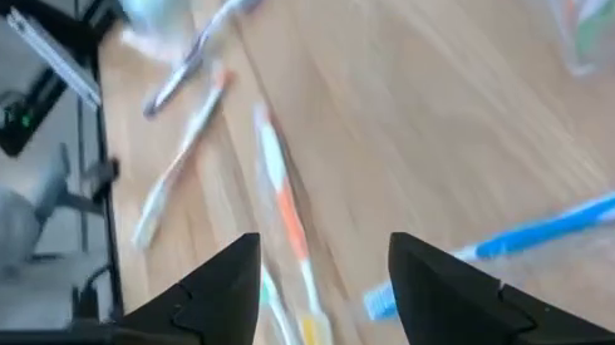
From the lens, the spot at pixel (452, 272) is about eighty-one millimetres away.
The distance from the camera to the spot at pixel (227, 274) is seventy-eight millimetres.
Ranking the spot at pixel (255, 276) and the spot at pixel (530, 10) by depth, the farther comes out as the spot at pixel (530, 10).
The range from the camera to the spot at pixel (429, 47) is two hundred forty-six millimetres.
The range from the camera to the spot at pixel (541, 172) is one hundred ninety-four millimetres.
In the real scene, the spot at pixel (429, 47) and the spot at pixel (137, 185) are separated by three hundred nine millimetres, point to point.
The distance between the lens and the spot at pixel (137, 185) is four hundred nine millimetres.
